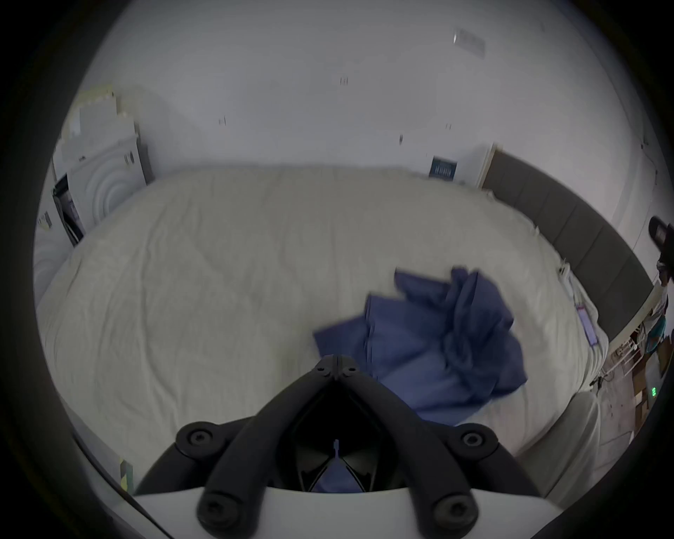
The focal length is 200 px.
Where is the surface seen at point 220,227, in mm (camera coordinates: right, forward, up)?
(-279, 416, 102)

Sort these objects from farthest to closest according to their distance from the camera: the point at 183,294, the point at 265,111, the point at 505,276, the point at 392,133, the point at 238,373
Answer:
the point at 392,133 → the point at 265,111 → the point at 505,276 → the point at 183,294 → the point at 238,373

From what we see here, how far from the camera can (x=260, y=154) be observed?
3.002 feet

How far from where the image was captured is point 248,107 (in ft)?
2.386

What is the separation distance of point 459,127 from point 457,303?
3.768 ft

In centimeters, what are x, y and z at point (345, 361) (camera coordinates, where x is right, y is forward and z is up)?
(0.4, 10.0, -4.9)

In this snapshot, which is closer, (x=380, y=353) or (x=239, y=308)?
(x=380, y=353)

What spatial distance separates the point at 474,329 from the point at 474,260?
263 millimetres

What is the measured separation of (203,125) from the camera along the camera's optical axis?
0.738 meters

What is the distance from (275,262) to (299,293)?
0.280 ft

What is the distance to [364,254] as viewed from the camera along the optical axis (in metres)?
0.389

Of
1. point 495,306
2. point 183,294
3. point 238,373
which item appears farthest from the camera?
point 183,294

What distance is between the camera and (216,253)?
13.85 inches

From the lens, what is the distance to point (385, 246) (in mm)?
415

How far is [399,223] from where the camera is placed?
49.2cm

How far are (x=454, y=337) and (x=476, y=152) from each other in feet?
4.156

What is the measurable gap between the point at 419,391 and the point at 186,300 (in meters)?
0.374

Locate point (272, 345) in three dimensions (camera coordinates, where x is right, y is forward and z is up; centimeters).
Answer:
(-8.7, 24.2, -10.0)

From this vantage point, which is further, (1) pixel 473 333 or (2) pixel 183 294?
(2) pixel 183 294

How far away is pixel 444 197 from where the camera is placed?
2.273 feet

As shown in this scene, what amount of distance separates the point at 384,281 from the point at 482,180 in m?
1.164

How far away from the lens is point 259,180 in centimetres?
66.2
